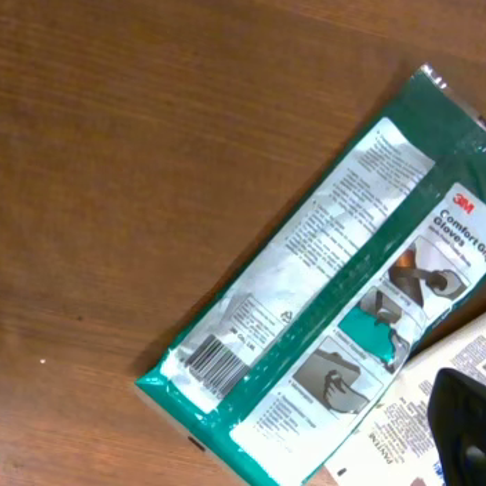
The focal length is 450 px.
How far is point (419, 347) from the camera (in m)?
0.334
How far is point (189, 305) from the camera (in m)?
0.329
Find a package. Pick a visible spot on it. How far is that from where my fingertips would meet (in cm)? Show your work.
Where the fingertips would meet: at (208, 396), depth ≈ 9.5 cm
Package: at (430, 200), depth ≈ 31.9 cm
Forward = object depth - fingertip depth = 31.9 - 9.5 = 22.4 cm
Right of the fingertips ≈ 15.6 cm
Down from the fingertips ≈ -6.0 cm
Total distance = √(forward² + right² + down²) = √(22.4² + 15.6² + (-6.0)²) = 27.9 cm
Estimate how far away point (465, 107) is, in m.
0.321
